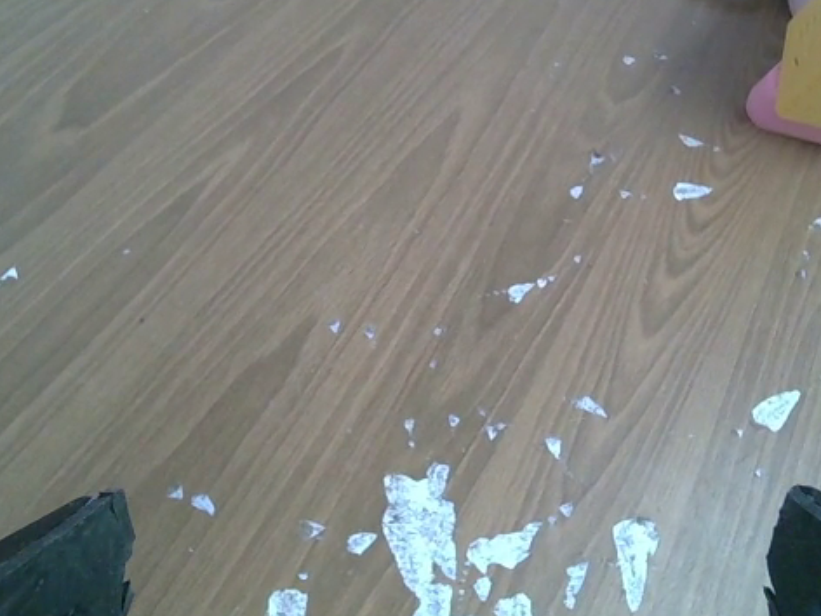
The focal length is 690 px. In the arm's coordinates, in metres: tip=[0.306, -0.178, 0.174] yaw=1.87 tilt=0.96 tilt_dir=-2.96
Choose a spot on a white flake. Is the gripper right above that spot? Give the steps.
White flake: at (284, 604)
Going straight down, the gripper lands at: (373, 613)
Offset right in the picture ≈ -0.030 m
Offset up in the picture ≈ 0.003 m
Picture right, in the arm's axes = (cos(yaw), sin(yaw)) = (cos(1.87), sin(1.87)) = (-0.295, 0.956)
Picture up, in the arm's axes = (-sin(yaw), cos(yaw)) = (-0.956, -0.295)
Move = offset right * picture right + offset up * picture up = -0.030 * (-0.295, 0.956) + 0.003 * (-0.956, -0.295) = (0.006, -0.030) m
Goal = tip + move = (0.306, -0.178) + (0.006, -0.030) = (0.312, -0.208) m
Length of the move = sqrt(0.006^2 + (-0.030)^2) = 0.031 m
Lined up (within 0.02 m)? 0.031 >= 0.02, so no
